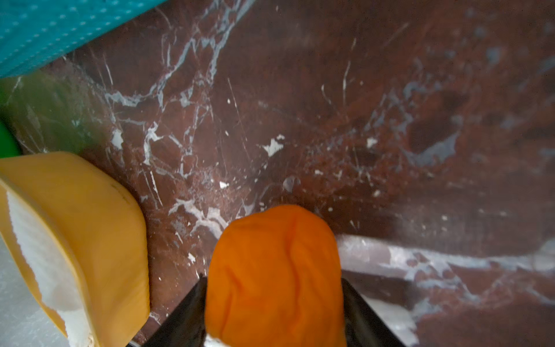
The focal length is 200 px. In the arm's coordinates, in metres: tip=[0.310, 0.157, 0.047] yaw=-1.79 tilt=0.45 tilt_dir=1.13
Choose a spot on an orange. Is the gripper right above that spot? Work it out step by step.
Orange: pixel (274, 293)
Going straight down, the gripper lands at: (298, 235)
Error right in the image: about 0.010 m (measured in the arm's xy plane; from this camera angle, the point appears left of the landing spot)
Error up in the image: about 0.021 m (measured in the arm's xy plane; from this camera angle, the point appears below the landing spot)
Image right, in the arm's axes = (cos(yaw), sin(yaw)) = (cos(-1.79), sin(-1.79)) = (-0.217, -0.976)
Image up, in the arm's axes = (-sin(yaw), cos(yaw)) = (0.976, -0.217)
Move = error right * image right + error up * image up = 0.010 * (-0.217, -0.976) + 0.021 * (0.976, -0.217) = (0.018, -0.014) m
Goal = tip + move = (0.310, 0.157) + (0.018, -0.014) = (0.328, 0.143) m
Distance to move = sqrt(0.018^2 + (-0.014)^2) = 0.023 m
Lined up (within 0.02 m)? 0.023 >= 0.02, so no
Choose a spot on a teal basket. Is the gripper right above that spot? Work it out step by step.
Teal basket: pixel (43, 28)
Going straight down, the gripper lands at: (298, 235)
Error right in the image: about -0.127 m
Error up in the image: about 0.110 m
Image right, in the arm's axes = (cos(yaw), sin(yaw)) = (cos(-1.79), sin(-1.79)) = (-0.217, -0.976)
Image up, in the arm's axes = (-sin(yaw), cos(yaw)) = (0.976, -0.217)
Move = error right * image right + error up * image up = -0.127 * (-0.217, -0.976) + 0.110 * (0.976, -0.217) = (0.135, 0.100) m
Goal = tip + move = (0.310, 0.157) + (0.135, 0.100) = (0.445, 0.257) m
Distance to move = sqrt(0.135^2 + 0.100^2) = 0.168 m
Lined up (within 0.02 m)? 0.168 >= 0.02, so no
